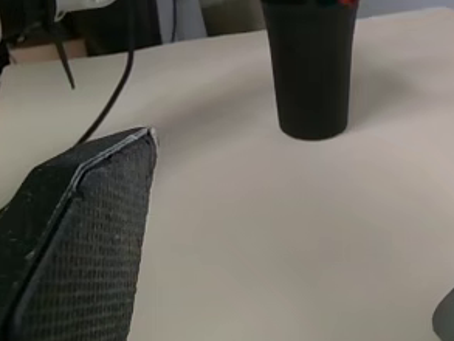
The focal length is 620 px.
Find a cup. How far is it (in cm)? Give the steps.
Position in the image: (307, 84)
Edges: (271, 62), (350, 62)
Apparent span = 350 − 271 = 79 px
Physical span ≈ 6.5 cm
Distance from the camera = focal length × physical span ÷ apparent span = 620 × 6.5 ÷ 79 = 51.0 cm
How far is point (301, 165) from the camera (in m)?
0.48
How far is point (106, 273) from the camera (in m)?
0.08
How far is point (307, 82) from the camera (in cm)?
48.9
